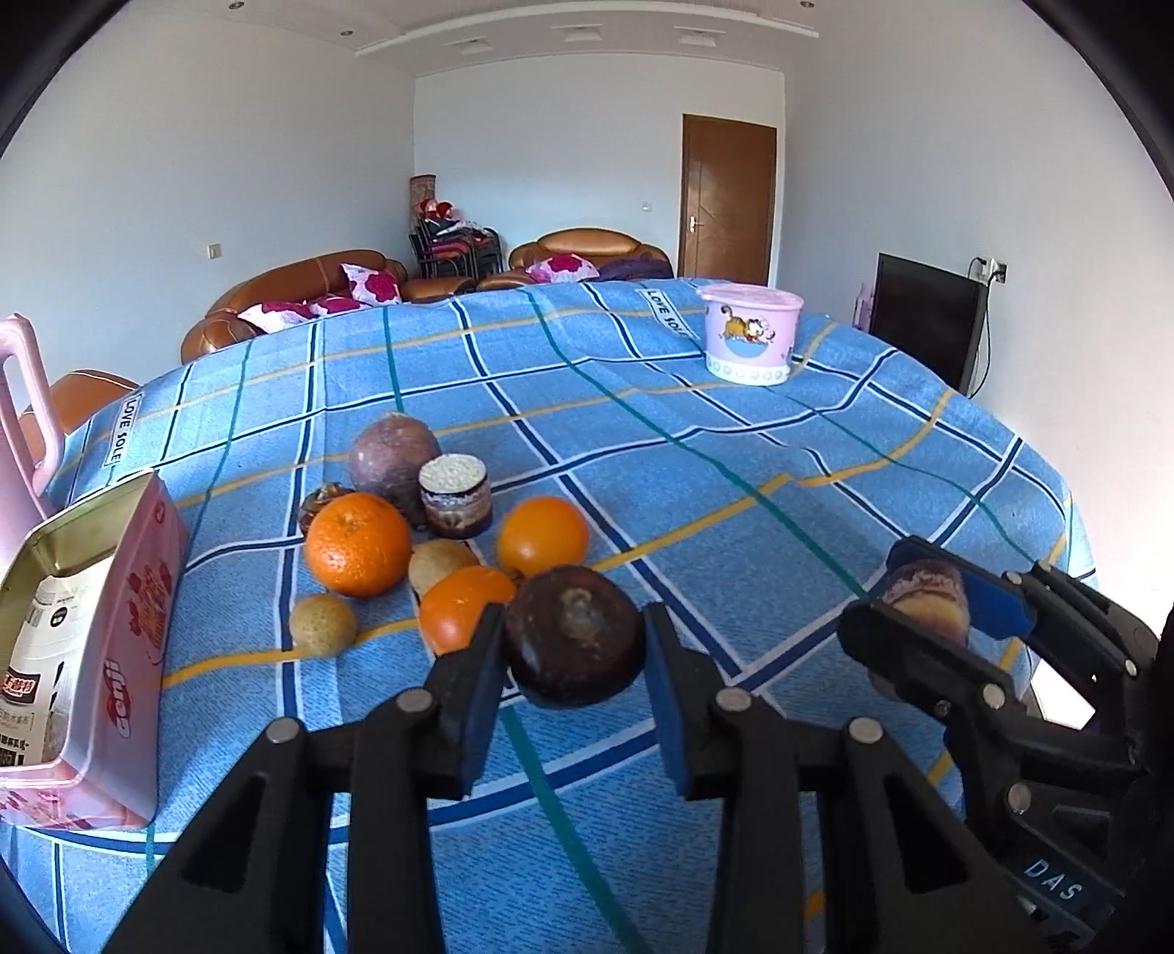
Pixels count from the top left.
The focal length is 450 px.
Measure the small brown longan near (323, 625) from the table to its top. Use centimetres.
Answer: 1.9 cm
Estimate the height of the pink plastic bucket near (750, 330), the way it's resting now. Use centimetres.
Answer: 7.6 cm
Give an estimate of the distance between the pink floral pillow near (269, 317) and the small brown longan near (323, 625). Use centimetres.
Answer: 237.1 cm
